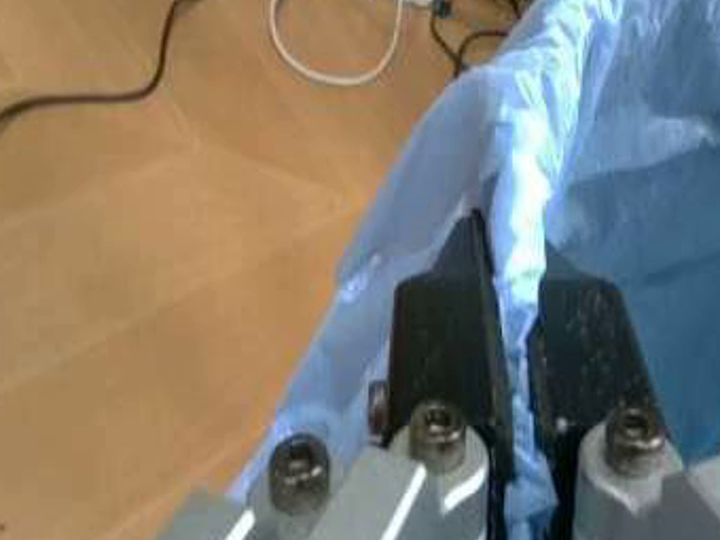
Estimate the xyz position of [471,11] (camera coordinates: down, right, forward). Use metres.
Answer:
(-0.323, 0.188, 1.119)

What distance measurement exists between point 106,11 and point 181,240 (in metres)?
0.300

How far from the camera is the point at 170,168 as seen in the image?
79.1 cm

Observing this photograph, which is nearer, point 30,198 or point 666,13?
point 666,13

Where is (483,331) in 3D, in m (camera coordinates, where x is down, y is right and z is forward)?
(0.006, 0.017, 0.089)

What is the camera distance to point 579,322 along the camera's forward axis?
89 millimetres

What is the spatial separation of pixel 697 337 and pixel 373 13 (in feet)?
2.948

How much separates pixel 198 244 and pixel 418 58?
43.3 cm

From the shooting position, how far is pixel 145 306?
69.4 centimetres

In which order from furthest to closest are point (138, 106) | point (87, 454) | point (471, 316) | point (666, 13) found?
point (138, 106), point (87, 454), point (666, 13), point (471, 316)

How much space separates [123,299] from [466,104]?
621 mm

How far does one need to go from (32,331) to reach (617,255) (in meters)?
0.592

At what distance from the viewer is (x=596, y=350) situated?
8.5cm

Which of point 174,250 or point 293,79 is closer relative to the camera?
point 174,250

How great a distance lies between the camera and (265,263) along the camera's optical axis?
29.70 inches

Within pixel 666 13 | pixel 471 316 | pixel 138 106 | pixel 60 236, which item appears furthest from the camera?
pixel 138 106

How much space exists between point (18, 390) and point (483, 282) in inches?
24.24

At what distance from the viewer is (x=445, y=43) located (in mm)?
1058

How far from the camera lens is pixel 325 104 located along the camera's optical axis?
91.1cm

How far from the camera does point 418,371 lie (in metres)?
0.086

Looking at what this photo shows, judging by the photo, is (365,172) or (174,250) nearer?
(174,250)

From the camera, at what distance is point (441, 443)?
0.078m

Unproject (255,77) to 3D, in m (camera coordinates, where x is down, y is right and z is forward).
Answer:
(-0.187, -0.132, 0.904)
